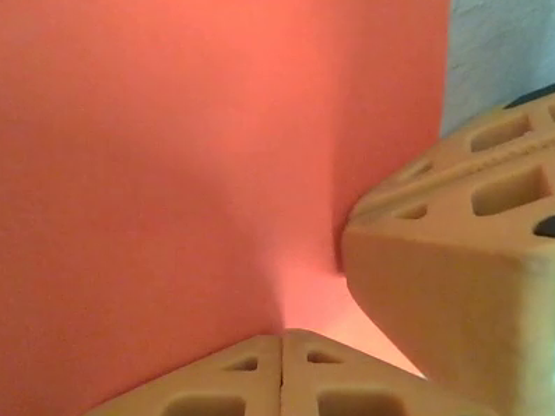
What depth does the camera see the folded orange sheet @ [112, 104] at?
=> 2.4 in
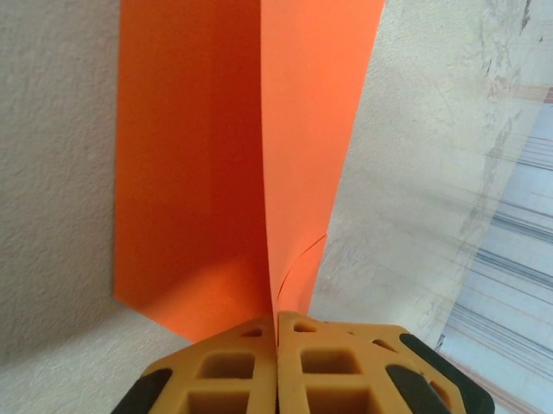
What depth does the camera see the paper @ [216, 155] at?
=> 3.0 in
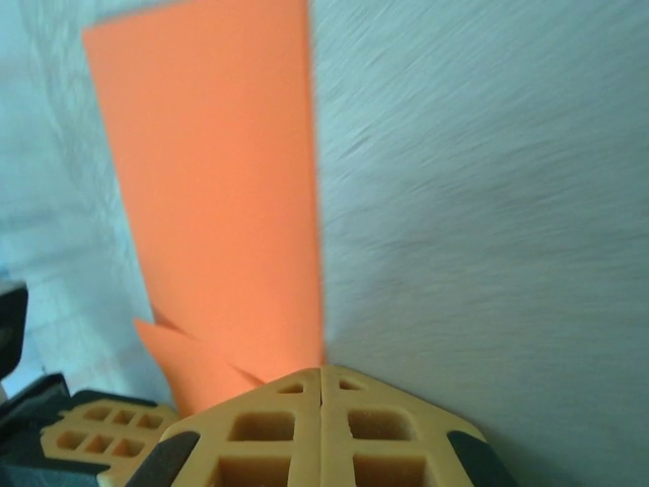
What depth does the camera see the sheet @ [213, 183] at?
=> 4.0 in
